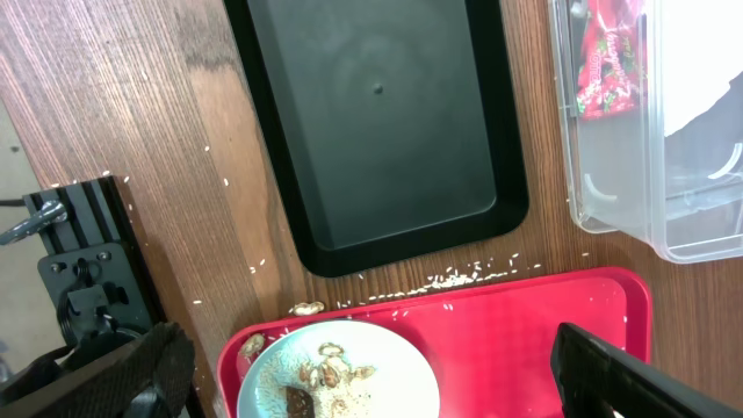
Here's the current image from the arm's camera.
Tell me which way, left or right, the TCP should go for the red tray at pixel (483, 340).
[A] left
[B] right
[B]
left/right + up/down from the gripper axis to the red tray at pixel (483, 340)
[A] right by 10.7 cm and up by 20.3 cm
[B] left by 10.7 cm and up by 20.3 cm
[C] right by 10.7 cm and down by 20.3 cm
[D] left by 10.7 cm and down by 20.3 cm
[C]
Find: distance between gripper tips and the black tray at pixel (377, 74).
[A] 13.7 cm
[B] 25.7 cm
[B]
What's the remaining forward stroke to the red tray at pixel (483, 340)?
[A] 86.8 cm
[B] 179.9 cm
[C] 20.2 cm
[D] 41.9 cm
[C]
